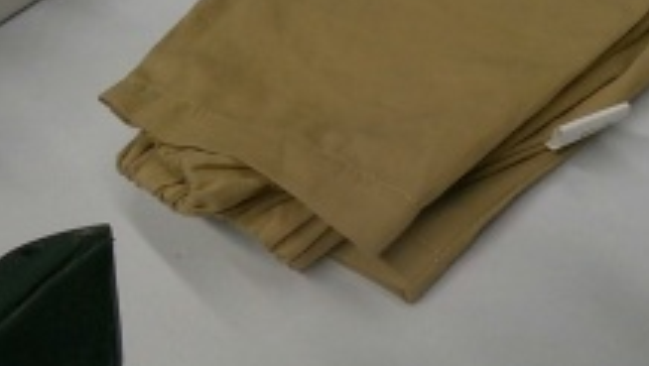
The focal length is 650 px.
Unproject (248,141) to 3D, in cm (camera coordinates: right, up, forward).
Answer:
(-2.6, 1.4, 22.5)

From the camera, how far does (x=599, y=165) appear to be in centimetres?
22.5

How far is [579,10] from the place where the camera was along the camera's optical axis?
248 millimetres

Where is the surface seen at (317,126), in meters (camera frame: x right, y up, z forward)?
(-0.002, 0.020, 0.232)

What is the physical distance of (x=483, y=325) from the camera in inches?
7.82

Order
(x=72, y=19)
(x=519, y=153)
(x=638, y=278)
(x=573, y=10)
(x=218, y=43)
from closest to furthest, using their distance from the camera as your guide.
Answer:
(x=638, y=278)
(x=519, y=153)
(x=573, y=10)
(x=218, y=43)
(x=72, y=19)

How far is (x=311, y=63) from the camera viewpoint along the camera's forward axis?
0.866 feet

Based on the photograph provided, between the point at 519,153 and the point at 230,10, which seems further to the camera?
the point at 230,10

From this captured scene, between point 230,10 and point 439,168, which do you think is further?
point 230,10

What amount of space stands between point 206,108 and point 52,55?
0.501 feet

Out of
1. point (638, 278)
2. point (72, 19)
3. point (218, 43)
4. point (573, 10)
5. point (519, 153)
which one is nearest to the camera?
point (638, 278)

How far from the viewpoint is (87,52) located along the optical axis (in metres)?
0.349

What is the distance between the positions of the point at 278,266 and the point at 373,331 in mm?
45

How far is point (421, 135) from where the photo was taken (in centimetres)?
21.8

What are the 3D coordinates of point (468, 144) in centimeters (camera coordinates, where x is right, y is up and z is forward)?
(4.8, 1.3, 21.2)

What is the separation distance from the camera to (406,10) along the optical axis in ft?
0.903

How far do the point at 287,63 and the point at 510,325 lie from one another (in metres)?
0.136

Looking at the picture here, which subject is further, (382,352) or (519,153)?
(519,153)

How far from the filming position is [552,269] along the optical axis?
0.671ft

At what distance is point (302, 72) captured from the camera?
0.857 feet

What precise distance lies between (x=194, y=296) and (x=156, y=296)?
0.015 metres

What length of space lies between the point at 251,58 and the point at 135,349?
12.2 centimetres

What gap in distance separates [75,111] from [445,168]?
195 mm
